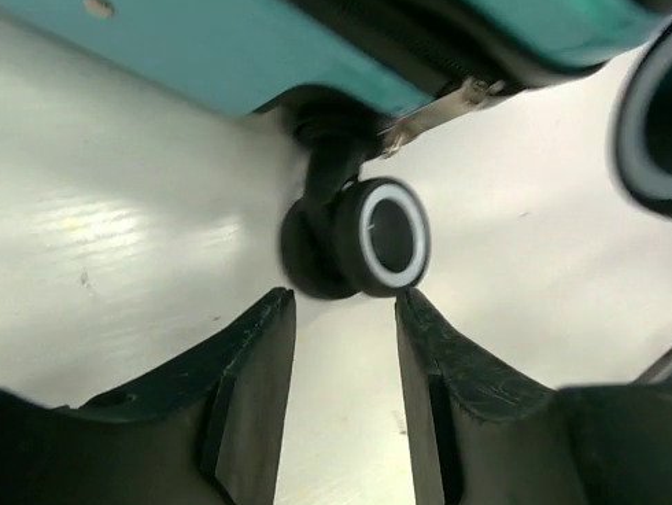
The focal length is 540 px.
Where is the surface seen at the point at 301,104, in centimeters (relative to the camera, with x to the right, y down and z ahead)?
(-1.6, -6.5, 23.2)

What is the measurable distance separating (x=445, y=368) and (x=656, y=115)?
10.5 cm

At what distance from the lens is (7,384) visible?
18.3cm

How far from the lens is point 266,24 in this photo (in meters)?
0.17

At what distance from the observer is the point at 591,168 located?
1.575 feet

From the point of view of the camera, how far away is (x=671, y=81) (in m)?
0.14

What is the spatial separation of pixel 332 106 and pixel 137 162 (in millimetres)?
85

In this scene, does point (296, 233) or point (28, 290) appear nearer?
point (28, 290)

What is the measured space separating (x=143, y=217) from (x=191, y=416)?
167mm

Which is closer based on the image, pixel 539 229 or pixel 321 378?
pixel 321 378

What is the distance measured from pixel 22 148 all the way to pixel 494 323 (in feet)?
0.94

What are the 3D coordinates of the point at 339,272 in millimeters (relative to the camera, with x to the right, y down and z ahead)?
(1, 9, 252)

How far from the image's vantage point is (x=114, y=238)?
0.696 feet

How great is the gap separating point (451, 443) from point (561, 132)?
44.6 centimetres

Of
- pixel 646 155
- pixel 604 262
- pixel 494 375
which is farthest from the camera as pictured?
pixel 604 262

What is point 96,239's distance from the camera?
0.682 ft

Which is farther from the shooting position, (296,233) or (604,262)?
(604,262)

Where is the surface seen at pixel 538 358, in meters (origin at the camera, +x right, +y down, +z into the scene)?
(0.148, 0.078, 0.381)

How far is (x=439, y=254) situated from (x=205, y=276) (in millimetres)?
156

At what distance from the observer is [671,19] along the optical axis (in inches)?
5.61

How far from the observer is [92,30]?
0.19 m

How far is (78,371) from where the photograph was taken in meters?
0.20

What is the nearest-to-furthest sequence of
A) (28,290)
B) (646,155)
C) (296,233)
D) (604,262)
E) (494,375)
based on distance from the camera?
(494,375) < (646,155) < (28,290) < (296,233) < (604,262)
